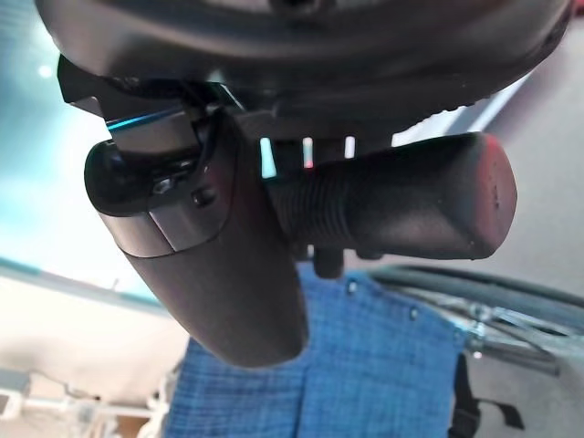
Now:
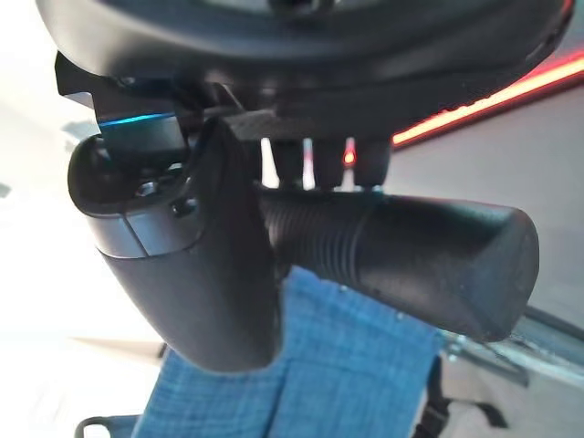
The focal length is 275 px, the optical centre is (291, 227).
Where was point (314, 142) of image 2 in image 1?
on the gripper
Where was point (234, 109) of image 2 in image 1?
on the gripper
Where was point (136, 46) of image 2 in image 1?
on the gripper
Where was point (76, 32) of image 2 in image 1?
on the gripper
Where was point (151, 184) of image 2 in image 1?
moved
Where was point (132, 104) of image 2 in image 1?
on the gripper
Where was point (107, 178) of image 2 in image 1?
on the gripper
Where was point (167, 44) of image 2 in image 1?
on the gripper
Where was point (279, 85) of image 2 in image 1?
on the gripper
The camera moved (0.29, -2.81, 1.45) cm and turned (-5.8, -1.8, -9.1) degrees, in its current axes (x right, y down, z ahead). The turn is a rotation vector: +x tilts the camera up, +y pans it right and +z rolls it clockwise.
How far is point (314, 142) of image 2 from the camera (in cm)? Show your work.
In image 1: it moves with the camera, so can't triangulate
Depth ≈ 10.2 cm
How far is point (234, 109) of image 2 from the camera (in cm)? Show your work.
In image 1: it moves with the camera, so can't triangulate
Depth ≈ 6.5 cm
